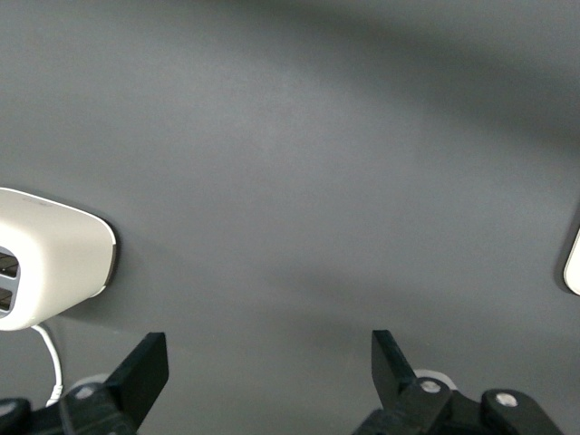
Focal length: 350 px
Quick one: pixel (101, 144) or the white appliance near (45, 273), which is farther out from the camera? pixel (101, 144)
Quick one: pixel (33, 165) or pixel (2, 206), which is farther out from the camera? pixel (33, 165)
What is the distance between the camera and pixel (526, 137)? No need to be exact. around 509 mm
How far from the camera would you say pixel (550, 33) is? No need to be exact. around 491 mm
